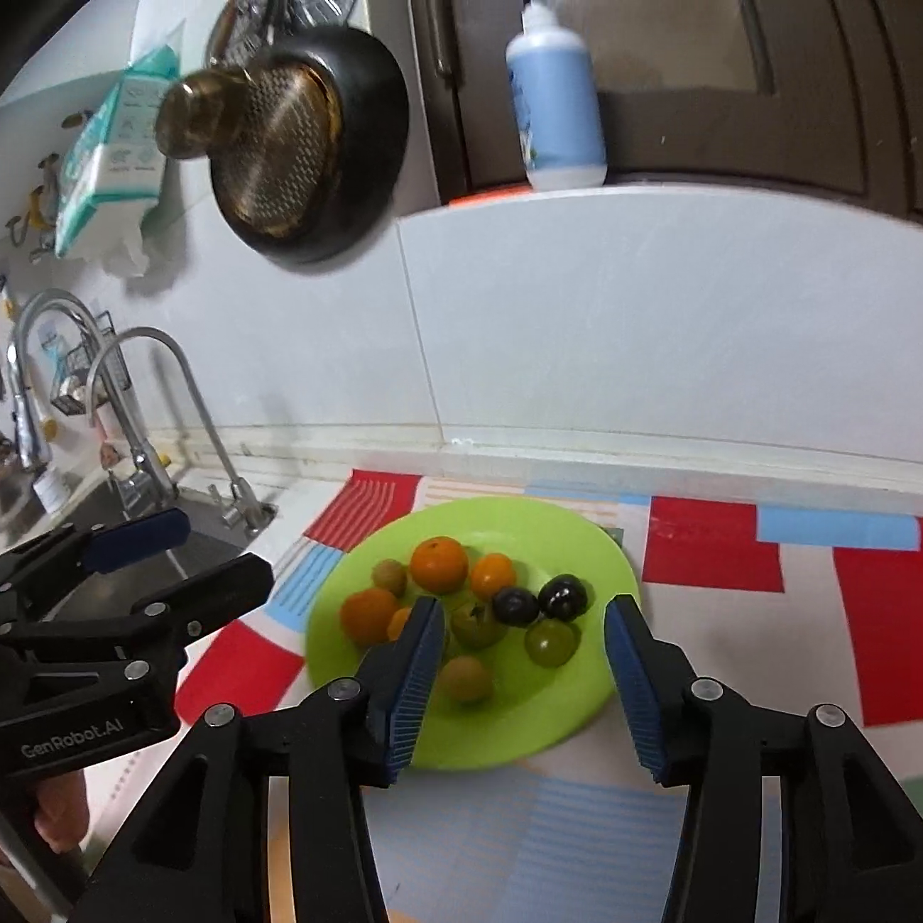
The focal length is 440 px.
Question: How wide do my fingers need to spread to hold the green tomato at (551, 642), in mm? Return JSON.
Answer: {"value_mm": 29}

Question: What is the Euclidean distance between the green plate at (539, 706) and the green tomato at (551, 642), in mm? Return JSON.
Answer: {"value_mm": 36}

